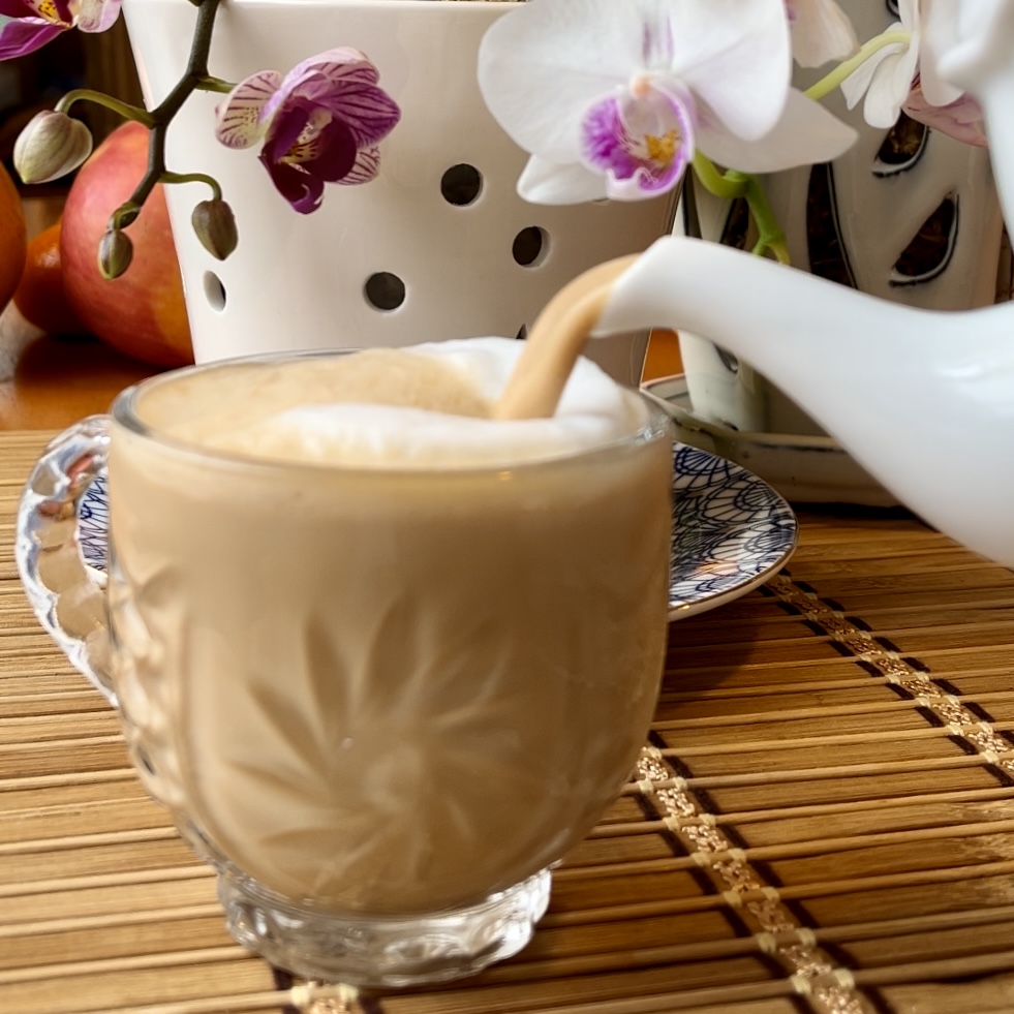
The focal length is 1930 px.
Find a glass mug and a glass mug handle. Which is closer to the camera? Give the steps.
Glass mug: at (363, 669), depth ≈ 28.4 cm
Glass mug handle: at (60, 550), depth ≈ 34.0 cm
Depths: 28.4 < 34.0
Answer: glass mug
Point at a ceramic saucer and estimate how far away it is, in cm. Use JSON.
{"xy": [704, 531], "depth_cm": 42.0}
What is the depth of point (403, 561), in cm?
28.0
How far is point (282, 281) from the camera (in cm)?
41.7
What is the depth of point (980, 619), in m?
0.416
